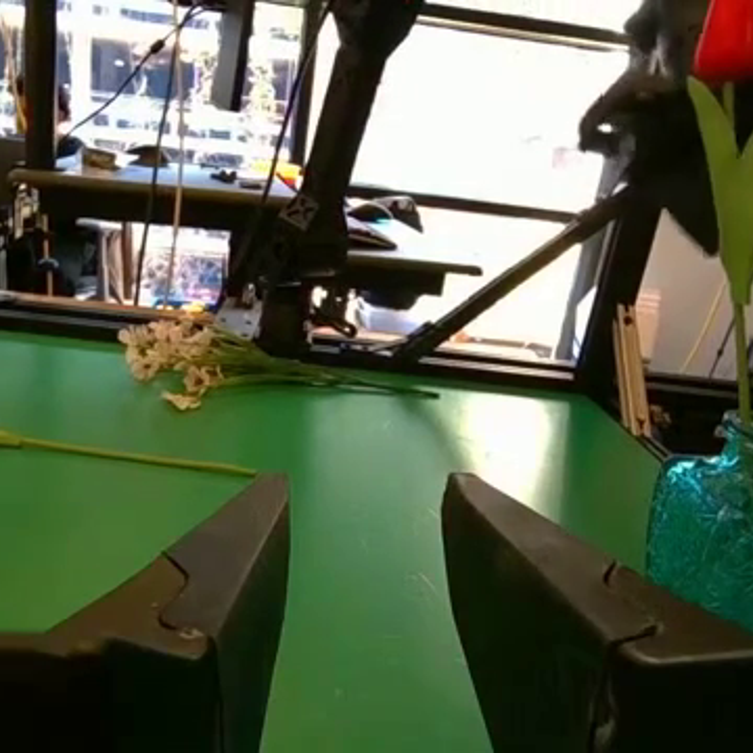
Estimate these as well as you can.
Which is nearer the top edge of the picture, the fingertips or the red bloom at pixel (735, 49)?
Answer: the red bloom at pixel (735, 49)
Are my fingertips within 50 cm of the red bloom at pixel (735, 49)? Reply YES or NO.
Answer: YES
